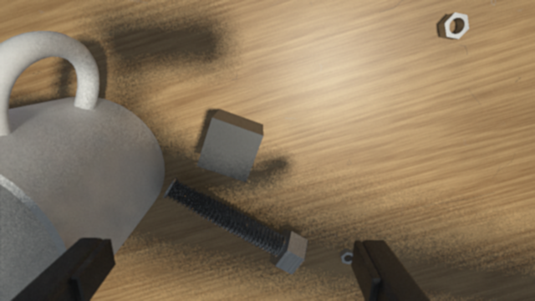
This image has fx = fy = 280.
the bolt @ 249,229 z-depth: 18.9 centimetres
vertical gripper jog to the cube @ 231,145 in wrist frame: up: 1.7 centimetres
Wrist camera up/down from the gripper's centerline toward the point at 18,150: up
sideways move to the nut @ 344,253: right: 7.0 centimetres
Wrist image vertical direction from the tool axis for the nut @ 460,28: up
fingertip distance (the mug @ 67,164): 7.3 centimetres
depth to the cube @ 231,145: 15.8 centimetres
Image vertical correction to aim the fingers at the nut @ 344,253: down
